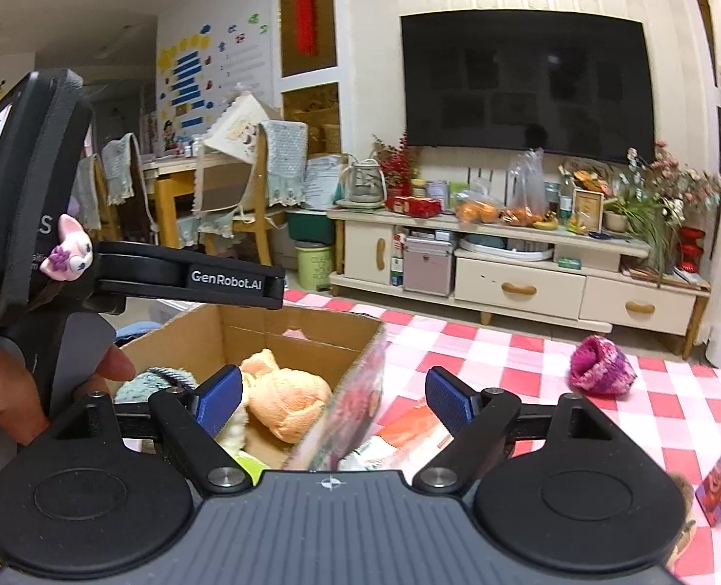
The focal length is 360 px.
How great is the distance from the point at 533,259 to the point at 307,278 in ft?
3.75

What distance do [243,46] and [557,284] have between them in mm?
2362

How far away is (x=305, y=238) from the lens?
1916 mm

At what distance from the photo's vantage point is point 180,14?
215.3cm

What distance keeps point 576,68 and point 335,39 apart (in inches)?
49.77

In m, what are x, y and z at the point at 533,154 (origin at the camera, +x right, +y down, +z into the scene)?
(0.675, -0.524, 1.228)

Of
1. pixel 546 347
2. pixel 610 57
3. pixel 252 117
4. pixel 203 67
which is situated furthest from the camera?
pixel 203 67

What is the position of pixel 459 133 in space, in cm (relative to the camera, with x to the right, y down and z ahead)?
(46.0, -71.6, 151.1)

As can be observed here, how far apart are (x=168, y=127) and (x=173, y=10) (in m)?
1.16

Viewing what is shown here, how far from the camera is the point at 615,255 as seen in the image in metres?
1.13

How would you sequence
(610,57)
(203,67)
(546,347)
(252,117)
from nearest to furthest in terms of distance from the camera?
(546,347), (610,57), (252,117), (203,67)

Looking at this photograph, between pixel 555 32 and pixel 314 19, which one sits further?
pixel 314 19

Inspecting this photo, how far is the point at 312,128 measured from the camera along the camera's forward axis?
6.397 ft

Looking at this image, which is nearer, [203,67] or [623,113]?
[623,113]

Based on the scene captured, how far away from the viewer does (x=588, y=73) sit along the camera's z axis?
110.0 cm

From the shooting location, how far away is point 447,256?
144.2cm

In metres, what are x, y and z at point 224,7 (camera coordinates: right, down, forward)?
(-0.958, -2.092, 1.930)

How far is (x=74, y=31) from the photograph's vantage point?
192.8 centimetres

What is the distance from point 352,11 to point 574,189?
57.46 inches

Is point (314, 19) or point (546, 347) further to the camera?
point (314, 19)

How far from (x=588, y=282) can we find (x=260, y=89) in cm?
213.8

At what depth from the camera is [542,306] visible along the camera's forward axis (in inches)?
51.07

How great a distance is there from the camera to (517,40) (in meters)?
1.20
